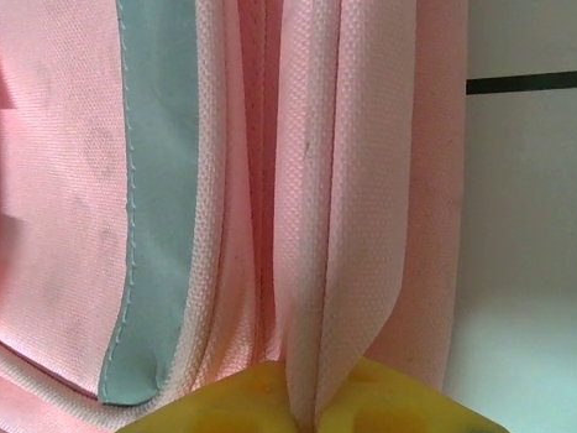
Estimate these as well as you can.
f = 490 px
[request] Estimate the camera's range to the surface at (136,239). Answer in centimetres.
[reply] 11.2cm
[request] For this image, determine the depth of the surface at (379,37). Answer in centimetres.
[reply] 7.8cm
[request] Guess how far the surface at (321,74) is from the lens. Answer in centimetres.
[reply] 7.7cm
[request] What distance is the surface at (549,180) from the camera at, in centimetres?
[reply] 11.1cm
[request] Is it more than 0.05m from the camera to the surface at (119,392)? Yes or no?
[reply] yes
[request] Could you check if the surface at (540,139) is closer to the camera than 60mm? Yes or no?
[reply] no
